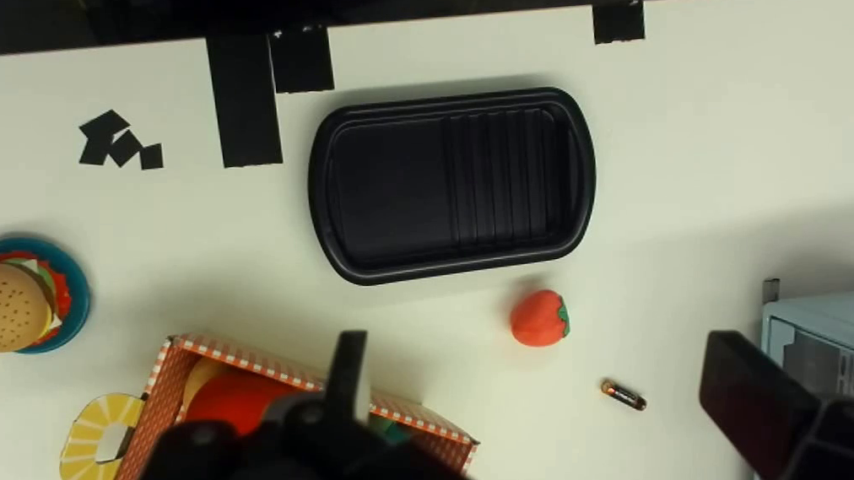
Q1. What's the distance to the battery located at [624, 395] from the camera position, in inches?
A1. 25.1 in.

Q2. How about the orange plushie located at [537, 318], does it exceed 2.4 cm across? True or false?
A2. True.

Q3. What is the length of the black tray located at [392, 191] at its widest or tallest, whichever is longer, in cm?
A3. 25.4 cm.

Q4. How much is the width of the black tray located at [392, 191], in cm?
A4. 15.3 cm.

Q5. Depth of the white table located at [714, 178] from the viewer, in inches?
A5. 23.8 in.

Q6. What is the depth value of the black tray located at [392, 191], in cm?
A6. 54.9 cm.

